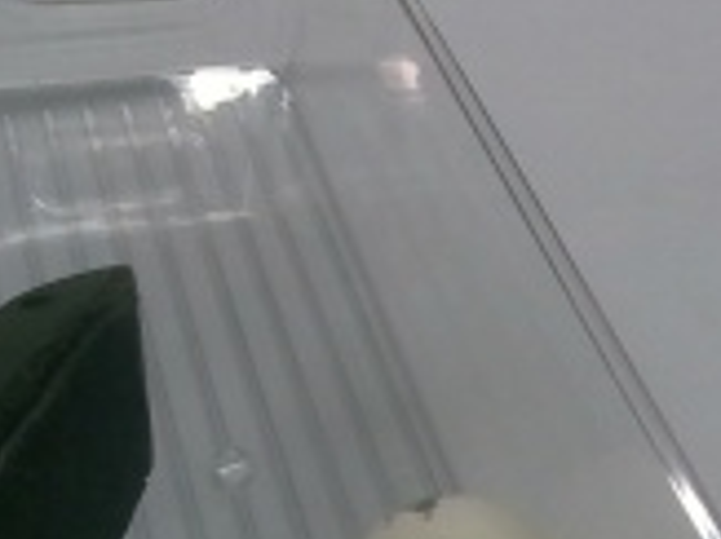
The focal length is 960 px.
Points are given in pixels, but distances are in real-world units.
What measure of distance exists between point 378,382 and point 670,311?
0.086 m

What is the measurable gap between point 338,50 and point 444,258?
0.077 m

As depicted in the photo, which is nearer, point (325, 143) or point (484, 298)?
point (484, 298)

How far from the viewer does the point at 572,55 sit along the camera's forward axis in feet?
1.048

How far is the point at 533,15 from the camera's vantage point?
328 millimetres

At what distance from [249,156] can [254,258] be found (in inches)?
1.38

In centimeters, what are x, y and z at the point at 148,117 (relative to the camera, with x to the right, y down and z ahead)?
(-5.8, -4.2, 26.8)

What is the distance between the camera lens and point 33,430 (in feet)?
0.244

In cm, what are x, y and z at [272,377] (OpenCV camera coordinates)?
(-2.0, 2.5, 22.4)

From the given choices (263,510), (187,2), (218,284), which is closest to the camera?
(263,510)

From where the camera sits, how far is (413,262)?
25.2 cm

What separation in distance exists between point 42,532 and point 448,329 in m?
0.171

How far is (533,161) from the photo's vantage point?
28.4 centimetres

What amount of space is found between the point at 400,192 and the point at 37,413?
19.8cm

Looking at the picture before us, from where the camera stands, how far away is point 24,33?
25.4cm

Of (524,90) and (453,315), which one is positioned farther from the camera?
(524,90)

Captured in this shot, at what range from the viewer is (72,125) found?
0.859 feet

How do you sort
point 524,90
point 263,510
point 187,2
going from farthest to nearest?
1. point 524,90
2. point 187,2
3. point 263,510

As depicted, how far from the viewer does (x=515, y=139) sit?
0.289 m

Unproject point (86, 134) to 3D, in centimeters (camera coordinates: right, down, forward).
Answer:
(-7.2, -3.6, 26.1)

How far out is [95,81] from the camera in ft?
0.893

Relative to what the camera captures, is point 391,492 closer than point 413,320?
Yes
